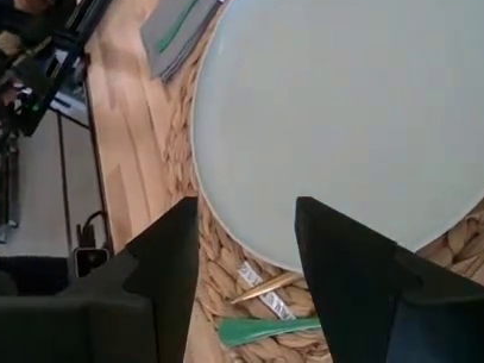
What is the projected distance from the fingertips to the green handle at (242, 331) along the approach direction? Round it.
14 cm.

Which direction, up or down in its own view, must the hand go to point right at the green handle at (242, 331)?
Down.

